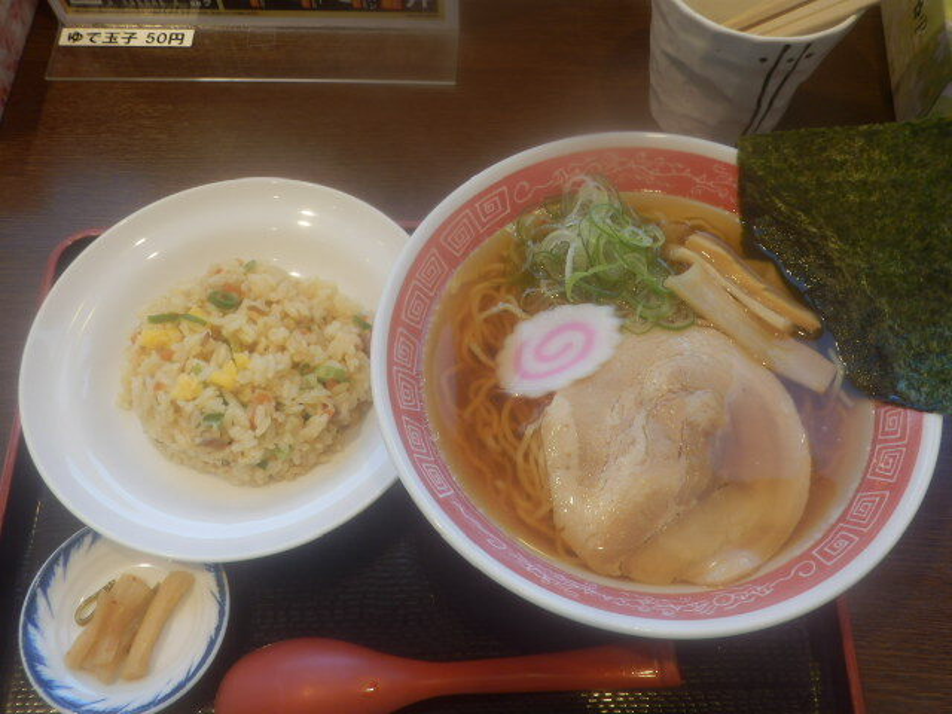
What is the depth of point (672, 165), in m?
0.386
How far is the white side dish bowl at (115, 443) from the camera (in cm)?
46.2
